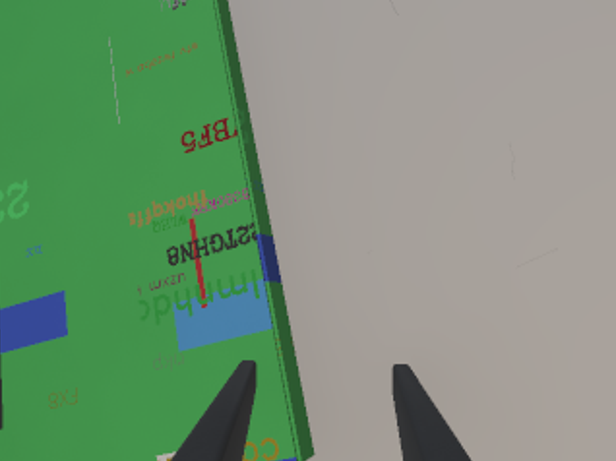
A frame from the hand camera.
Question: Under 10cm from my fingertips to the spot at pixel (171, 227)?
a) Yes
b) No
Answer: a) Yes

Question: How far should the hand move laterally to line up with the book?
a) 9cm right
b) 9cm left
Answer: b) 9cm left

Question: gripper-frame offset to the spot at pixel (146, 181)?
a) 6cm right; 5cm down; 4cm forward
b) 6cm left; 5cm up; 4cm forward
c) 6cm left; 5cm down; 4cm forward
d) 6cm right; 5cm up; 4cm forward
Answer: b) 6cm left; 5cm up; 4cm forward

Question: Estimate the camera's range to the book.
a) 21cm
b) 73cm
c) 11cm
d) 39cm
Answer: a) 21cm

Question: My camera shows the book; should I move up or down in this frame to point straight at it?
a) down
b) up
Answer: b) up

